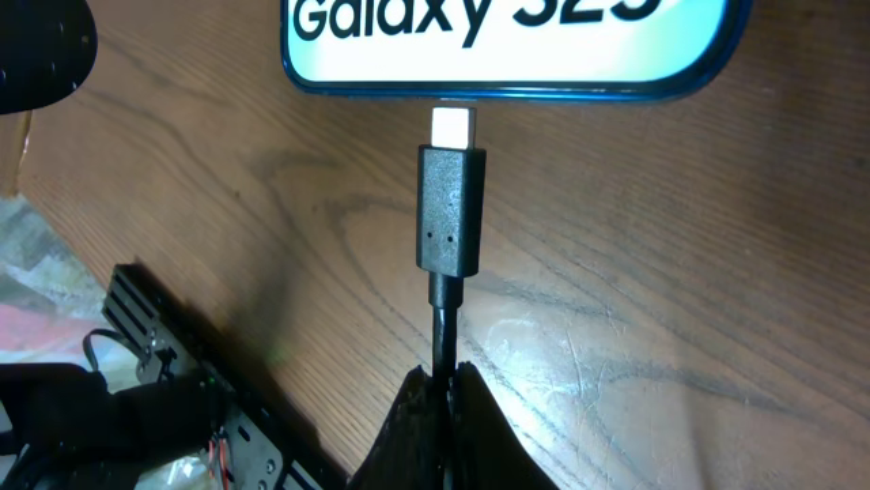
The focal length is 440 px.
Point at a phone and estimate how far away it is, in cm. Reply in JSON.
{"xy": [566, 49], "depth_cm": 5.8}
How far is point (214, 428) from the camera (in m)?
0.35
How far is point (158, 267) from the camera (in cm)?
45.5
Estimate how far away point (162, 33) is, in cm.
46.0
